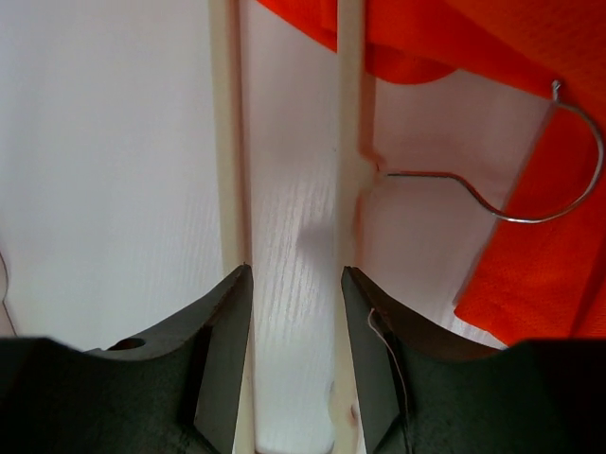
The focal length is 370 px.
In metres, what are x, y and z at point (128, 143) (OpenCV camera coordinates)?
(-0.098, -0.049, 0.205)

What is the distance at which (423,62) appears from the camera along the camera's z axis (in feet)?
0.48

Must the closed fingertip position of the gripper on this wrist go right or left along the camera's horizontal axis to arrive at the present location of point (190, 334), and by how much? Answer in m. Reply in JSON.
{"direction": "left", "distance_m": 0.023}

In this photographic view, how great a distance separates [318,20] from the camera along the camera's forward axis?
155 mm

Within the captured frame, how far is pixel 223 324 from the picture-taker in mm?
96

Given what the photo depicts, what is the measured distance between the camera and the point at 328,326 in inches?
7.33

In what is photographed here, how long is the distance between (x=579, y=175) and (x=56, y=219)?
0.902 ft

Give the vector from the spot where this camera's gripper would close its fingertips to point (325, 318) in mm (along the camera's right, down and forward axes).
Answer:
(12, 25, 37)

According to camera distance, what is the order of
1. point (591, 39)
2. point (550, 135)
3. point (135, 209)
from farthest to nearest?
point (135, 209) → point (550, 135) → point (591, 39)

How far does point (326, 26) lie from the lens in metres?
0.15

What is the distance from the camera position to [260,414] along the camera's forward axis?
0.679ft

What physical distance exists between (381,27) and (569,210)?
0.10 meters

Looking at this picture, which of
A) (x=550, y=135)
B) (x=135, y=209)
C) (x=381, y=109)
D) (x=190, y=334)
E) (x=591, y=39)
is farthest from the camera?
(x=135, y=209)

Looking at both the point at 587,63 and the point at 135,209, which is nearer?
the point at 587,63

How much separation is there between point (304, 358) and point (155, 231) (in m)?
0.11

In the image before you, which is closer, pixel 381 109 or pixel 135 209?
pixel 381 109

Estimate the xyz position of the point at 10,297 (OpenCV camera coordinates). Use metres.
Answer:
(-0.203, 0.046, 0.252)

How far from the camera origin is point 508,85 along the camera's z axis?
0.451 feet

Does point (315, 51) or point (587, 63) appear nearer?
point (587, 63)

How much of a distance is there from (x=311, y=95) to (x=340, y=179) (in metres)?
0.04

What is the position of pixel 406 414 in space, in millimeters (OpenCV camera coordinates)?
(18, 33, 66)

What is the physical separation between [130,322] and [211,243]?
0.08 m

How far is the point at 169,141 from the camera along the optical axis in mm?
196

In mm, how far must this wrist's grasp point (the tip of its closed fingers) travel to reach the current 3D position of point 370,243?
42

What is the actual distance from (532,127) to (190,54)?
160 millimetres

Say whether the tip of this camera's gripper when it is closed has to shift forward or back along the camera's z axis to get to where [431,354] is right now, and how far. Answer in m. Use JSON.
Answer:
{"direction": "back", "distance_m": 0.085}

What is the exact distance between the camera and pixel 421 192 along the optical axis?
0.16 m
